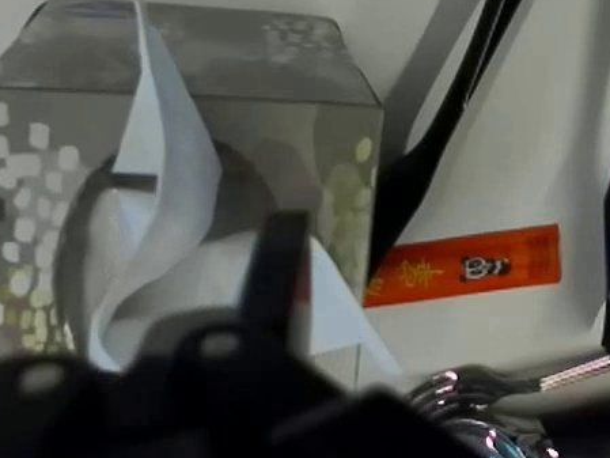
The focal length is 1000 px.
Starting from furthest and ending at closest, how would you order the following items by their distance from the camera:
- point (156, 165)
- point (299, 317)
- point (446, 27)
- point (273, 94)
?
point (446, 27)
point (273, 94)
point (156, 165)
point (299, 317)

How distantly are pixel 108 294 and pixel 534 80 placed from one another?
23.6 centimetres

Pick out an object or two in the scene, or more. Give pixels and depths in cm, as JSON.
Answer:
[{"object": "orange packet", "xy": [481, 267], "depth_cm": 44.9}]

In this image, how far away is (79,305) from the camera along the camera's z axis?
26.8cm

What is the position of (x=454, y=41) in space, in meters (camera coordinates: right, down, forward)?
(0.063, -0.078, 0.408)

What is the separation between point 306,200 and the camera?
28.8 centimetres

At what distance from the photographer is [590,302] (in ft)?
1.532

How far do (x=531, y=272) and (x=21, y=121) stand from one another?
0.259 metres

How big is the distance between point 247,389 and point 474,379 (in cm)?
37.8

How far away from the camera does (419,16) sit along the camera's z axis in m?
0.403

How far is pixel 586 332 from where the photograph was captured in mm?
473

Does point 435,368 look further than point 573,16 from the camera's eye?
Yes

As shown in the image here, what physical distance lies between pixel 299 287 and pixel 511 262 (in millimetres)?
326

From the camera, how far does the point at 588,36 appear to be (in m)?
0.412

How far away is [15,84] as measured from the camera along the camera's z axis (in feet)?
0.892

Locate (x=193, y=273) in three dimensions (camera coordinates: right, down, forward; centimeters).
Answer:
(-2.8, 1.1, 26.2)

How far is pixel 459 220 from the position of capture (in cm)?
44.4

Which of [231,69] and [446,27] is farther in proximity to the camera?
[446,27]
